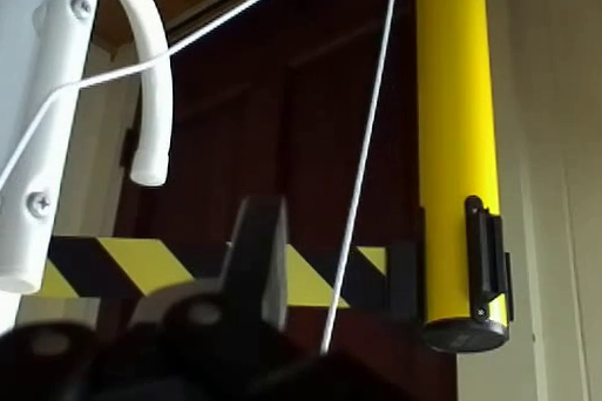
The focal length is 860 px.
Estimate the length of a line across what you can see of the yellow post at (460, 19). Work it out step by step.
Physical size: about 6.3 cm
Edges: (417, 21), (486, 19)
Size in pixels = sqrt((486 - 417)^2 + (21 - 19)^2) = 69 px
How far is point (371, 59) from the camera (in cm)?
159.5
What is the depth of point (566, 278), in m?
1.11
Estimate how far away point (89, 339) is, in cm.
10.9
